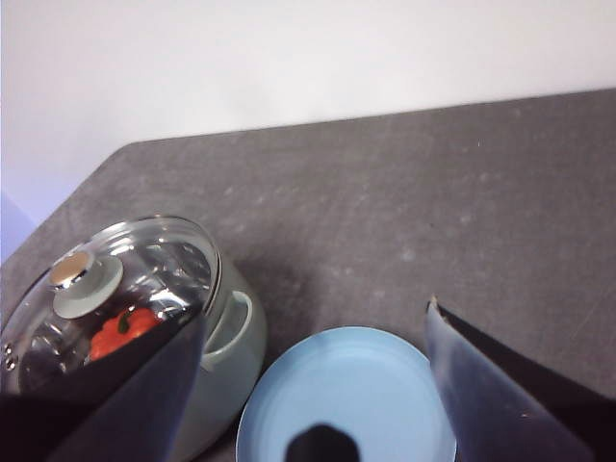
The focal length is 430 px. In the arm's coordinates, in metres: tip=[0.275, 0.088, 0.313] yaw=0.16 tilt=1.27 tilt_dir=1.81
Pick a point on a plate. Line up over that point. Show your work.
Plate: pixel (346, 395)
Going straight down, the gripper lands: below the picture
Error right in the picture ~ -0.045 m
Error up in the picture ~ 0.143 m
Picture right, in the arm's axes = (cos(yaw), sin(yaw)) = (cos(0.16), sin(0.16)) = (0.987, 0.159)
Picture up, in the arm's axes = (-sin(yaw), cos(yaw)) = (-0.159, 0.987)
Move = error right * picture right + error up * picture up = -0.045 * (0.987, 0.159) + 0.143 * (-0.159, 0.987) = (-0.067, 0.134) m
New position = tip + move = (0.275, 0.088) + (-0.067, 0.134) = (0.208, 0.222) m
Distance to move = sqrt((-0.067)**2 + 0.134**2) = 0.150 m
Lined up already (within 0.02 m)? 0.150 >= 0.02, so no
